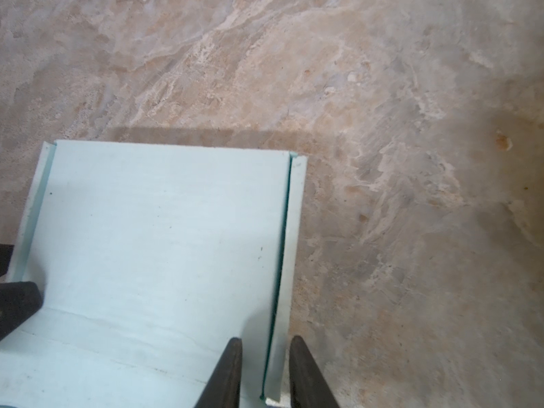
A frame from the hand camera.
How far does the camera sit from pixel x=273, y=41? (in cm) Answer in a sentence.
Along the camera's viewing axis, pixel x=273, y=41 is 18.0cm out.

Compute the depth of pixel x=405, y=167 in camera coordinates. (in cm) Answer in a sentence.
Seen from the camera, pixel x=405, y=167 lies at a depth of 14.5cm.

What's the camera's distance to pixel x=329, y=85? (in cm) Answer in a sentence.
Along the camera's viewing axis, pixel x=329, y=85 is 16.5cm out.

Which is nearest the camera out of pixel x=195, y=83 and pixel x=476, y=235? Answer in a sentence.
Between pixel x=195, y=83 and pixel x=476, y=235, the lens is nearest to pixel x=476, y=235.

Compute the depth of pixel x=193, y=206 in camera coordinates. (in cm) Answer in a sentence.
The camera sees pixel x=193, y=206 at a depth of 11.5cm.

Estimate the distance that separates pixel x=476, y=235 and pixel x=195, y=83. (in cm) Answer in a sentence.
The Euclidean distance from pixel x=476, y=235 to pixel x=195, y=83 measures 20.8cm.

